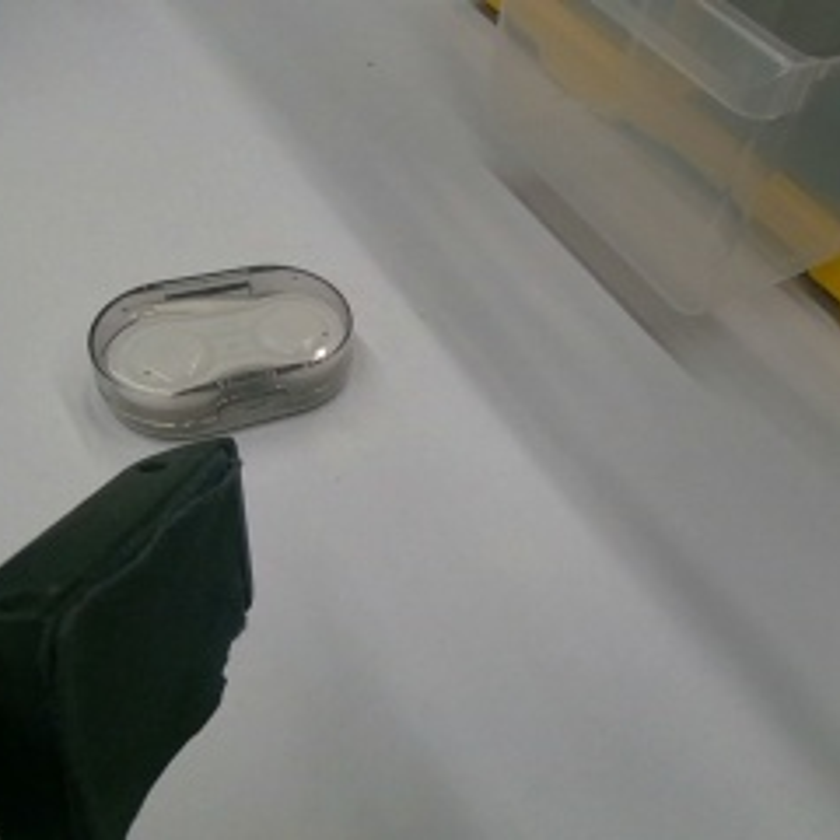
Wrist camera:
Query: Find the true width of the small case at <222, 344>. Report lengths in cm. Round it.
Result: 6 cm.
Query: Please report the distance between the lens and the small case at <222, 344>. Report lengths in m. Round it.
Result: 0.20 m.
